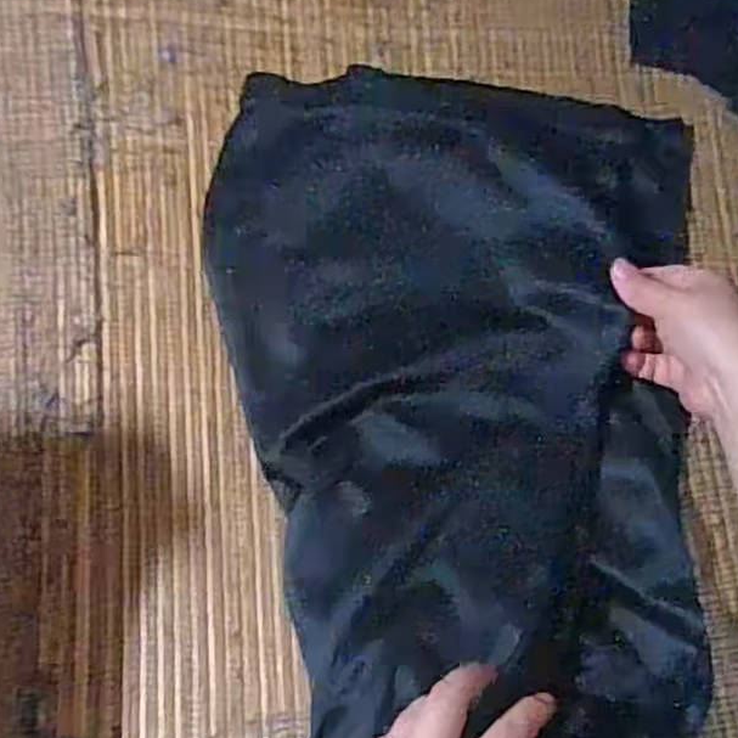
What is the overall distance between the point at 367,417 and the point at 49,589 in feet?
0.654

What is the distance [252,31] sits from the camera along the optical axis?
0.572 m

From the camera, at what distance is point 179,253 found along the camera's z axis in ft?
1.752

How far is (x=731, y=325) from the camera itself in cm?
42.4

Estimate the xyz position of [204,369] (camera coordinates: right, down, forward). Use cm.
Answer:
(-9.6, 0.4, 51.3)

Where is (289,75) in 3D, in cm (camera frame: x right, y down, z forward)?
(-4.6, -18.0, 56.7)

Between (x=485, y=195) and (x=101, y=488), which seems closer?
(x=101, y=488)

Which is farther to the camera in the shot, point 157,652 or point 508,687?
point 157,652

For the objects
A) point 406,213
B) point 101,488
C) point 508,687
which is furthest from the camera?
point 406,213

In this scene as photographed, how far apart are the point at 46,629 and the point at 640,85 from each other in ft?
1.679

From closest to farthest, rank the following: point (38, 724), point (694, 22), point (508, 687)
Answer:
point (508, 687), point (38, 724), point (694, 22)

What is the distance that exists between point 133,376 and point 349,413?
0.424 ft

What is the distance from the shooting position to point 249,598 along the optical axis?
0.461 meters

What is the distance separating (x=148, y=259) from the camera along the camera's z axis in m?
0.532

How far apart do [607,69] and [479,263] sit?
0.179 meters

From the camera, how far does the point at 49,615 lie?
1.493 feet

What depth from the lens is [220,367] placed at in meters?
0.513

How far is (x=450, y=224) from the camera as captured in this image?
1.746ft

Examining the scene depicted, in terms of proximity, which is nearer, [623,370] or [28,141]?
[623,370]

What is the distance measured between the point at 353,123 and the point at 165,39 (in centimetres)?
12.6

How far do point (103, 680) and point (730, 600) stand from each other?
0.360 metres

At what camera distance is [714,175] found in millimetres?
571

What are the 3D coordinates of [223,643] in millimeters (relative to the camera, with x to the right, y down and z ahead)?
(-80, 154, 451)
